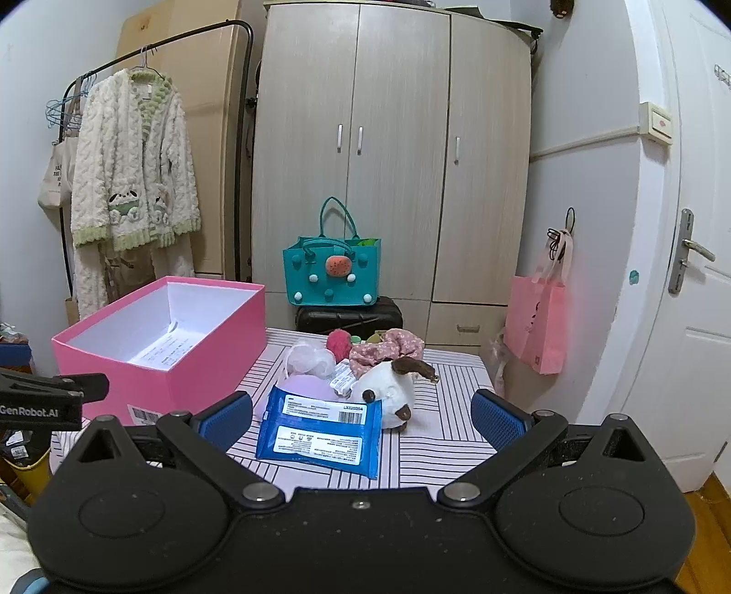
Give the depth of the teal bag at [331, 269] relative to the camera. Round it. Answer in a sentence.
Seen from the camera, the teal bag at [331, 269] lies at a depth of 1.05 m.
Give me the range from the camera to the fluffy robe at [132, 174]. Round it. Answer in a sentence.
From where the picture was taken, the fluffy robe at [132, 174] is about 0.87 m away.
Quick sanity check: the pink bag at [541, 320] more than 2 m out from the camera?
No
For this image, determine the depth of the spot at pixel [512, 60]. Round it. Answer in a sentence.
From the lens, the spot at pixel [512, 60] is about 0.96 m away.
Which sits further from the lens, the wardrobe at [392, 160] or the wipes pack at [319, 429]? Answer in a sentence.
Of the wipes pack at [319, 429] and the wardrobe at [392, 160], the camera is farther from the wardrobe.
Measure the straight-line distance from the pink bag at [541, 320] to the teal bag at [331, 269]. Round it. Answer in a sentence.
The segment joining the pink bag at [541, 320] and the teal bag at [331, 269] has a length of 0.66 m.
